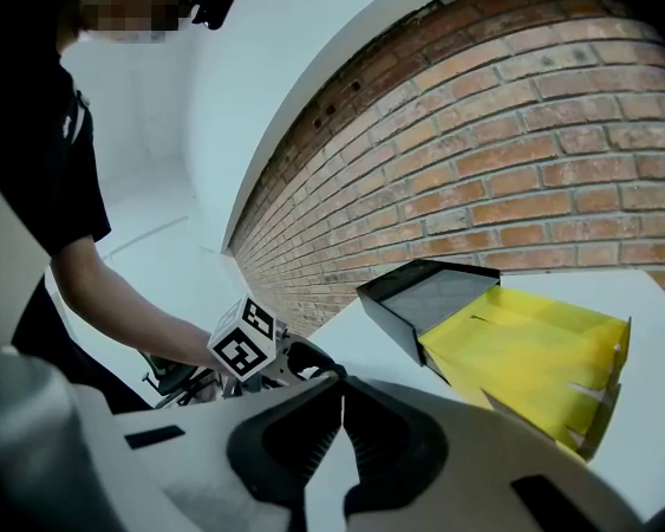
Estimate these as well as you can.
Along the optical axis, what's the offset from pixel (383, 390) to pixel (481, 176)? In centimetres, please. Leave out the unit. 22.4
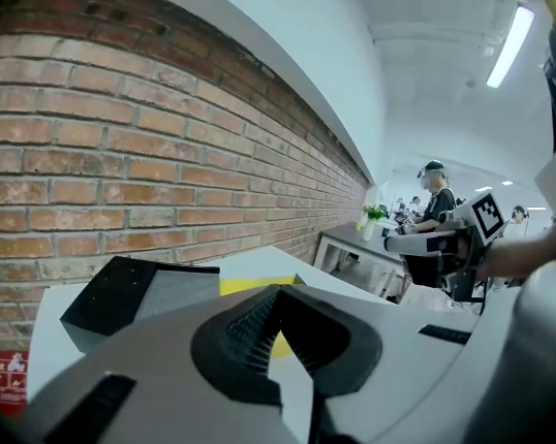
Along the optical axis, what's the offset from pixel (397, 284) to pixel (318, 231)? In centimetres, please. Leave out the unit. -95.9
